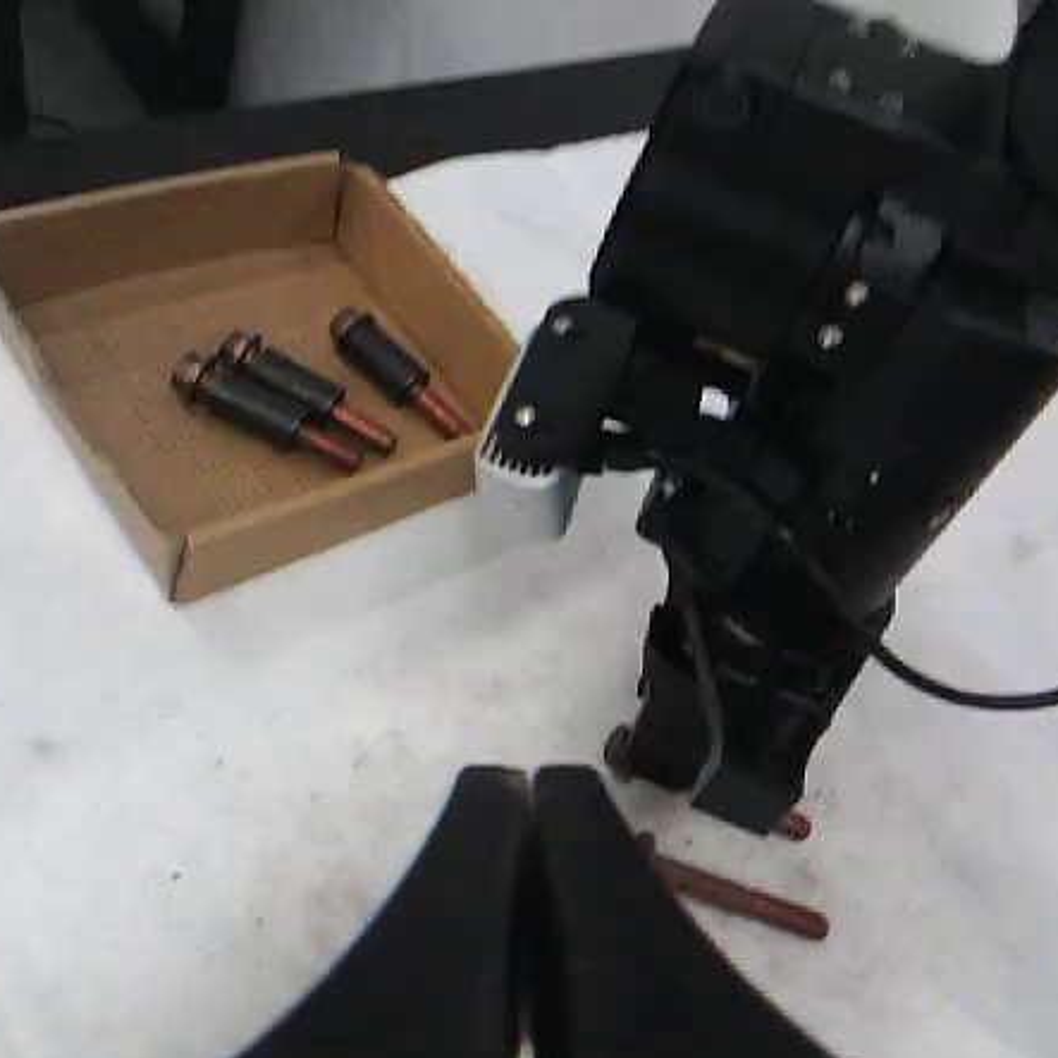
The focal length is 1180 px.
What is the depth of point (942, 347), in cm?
24.5
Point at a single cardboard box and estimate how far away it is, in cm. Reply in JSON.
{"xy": [314, 538], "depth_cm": 40.6}
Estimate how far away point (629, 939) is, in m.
0.083
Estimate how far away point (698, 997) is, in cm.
7.6
